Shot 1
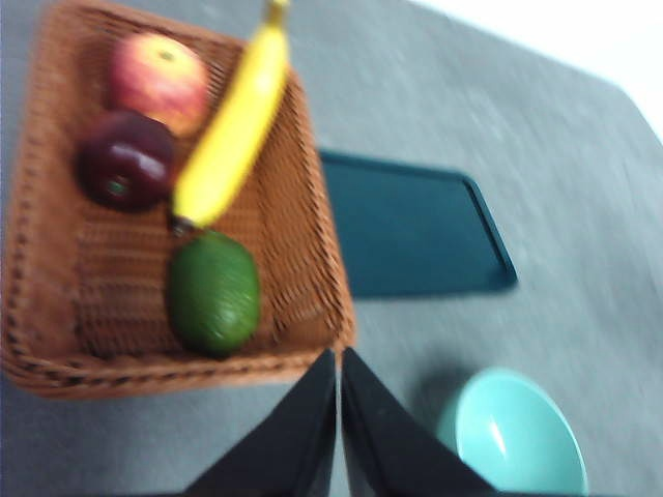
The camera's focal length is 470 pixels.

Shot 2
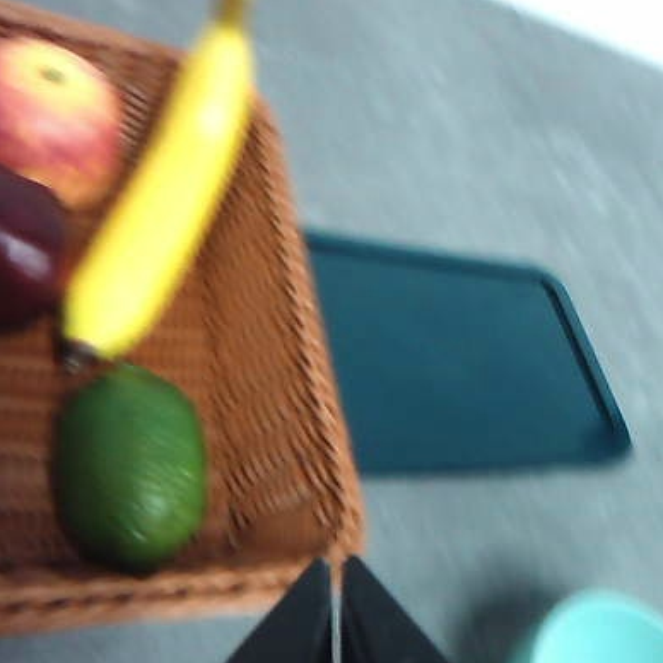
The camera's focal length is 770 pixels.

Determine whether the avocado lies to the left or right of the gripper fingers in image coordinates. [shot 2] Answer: left
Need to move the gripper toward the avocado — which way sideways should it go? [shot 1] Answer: left
